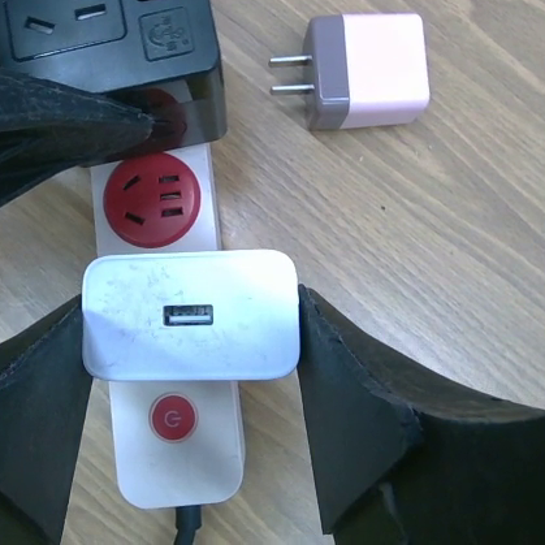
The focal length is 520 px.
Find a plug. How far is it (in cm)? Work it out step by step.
Position in the image: (362, 60)
Edges: (344, 14), (353, 128)
Size in pixels = sqrt((353 - 344)^2 + (128 - 14)^2) = 114 px
True size: about 4.4 cm
Depth = focal length * true size / size in pixels = 520 * 4.4 / 114 = 20.1 cm
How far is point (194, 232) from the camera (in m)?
0.186
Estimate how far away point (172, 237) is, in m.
0.184
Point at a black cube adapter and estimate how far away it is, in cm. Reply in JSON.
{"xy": [99, 1], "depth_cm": 13.4}
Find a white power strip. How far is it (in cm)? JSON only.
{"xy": [177, 431], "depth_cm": 18.4}
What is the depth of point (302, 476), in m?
0.206
